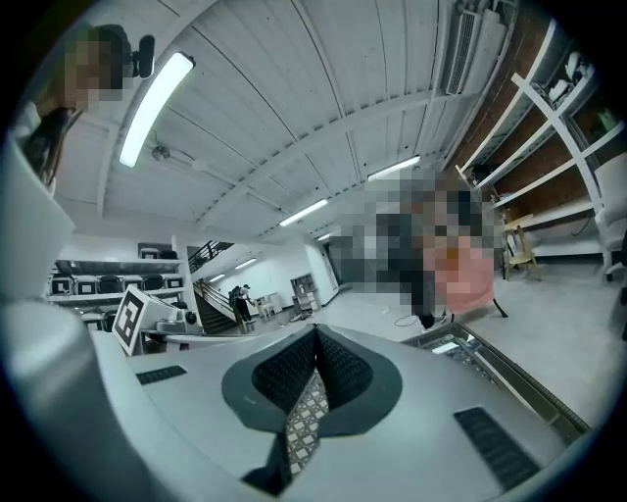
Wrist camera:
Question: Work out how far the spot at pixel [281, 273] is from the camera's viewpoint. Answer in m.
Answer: 4.988 m.

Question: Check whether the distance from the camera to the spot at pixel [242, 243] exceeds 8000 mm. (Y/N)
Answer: N.

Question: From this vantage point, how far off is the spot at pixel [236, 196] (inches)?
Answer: 88.8 in.

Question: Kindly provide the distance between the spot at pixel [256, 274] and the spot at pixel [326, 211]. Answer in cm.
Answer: 330.4 cm.

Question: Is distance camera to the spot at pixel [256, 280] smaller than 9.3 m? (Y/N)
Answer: Y.

